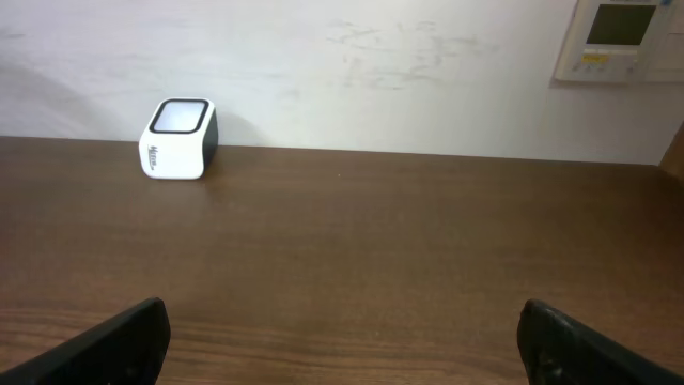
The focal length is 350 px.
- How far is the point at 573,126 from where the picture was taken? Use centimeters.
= 60.3
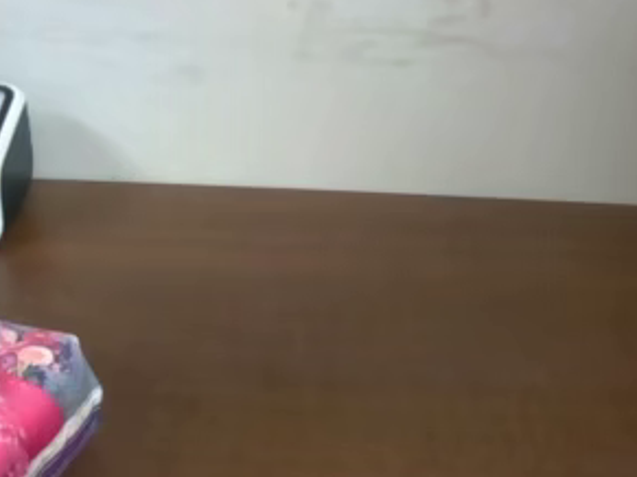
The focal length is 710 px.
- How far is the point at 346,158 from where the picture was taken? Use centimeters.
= 62.6
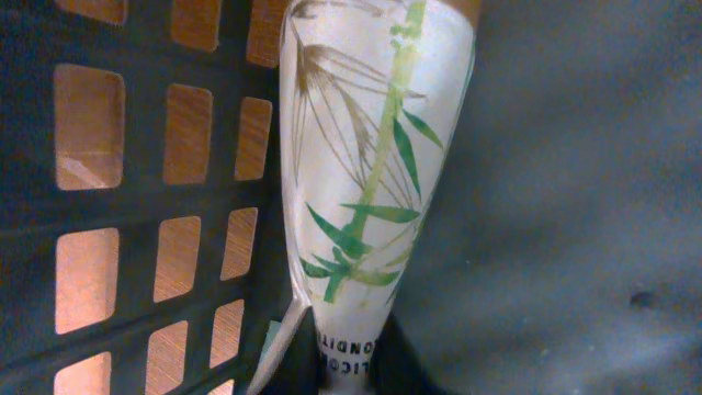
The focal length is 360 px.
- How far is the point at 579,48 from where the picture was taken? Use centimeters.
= 9.2
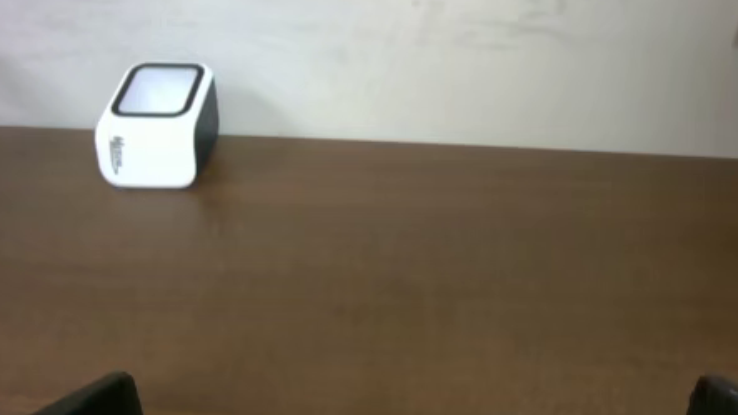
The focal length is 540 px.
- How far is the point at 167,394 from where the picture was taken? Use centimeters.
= 31.3
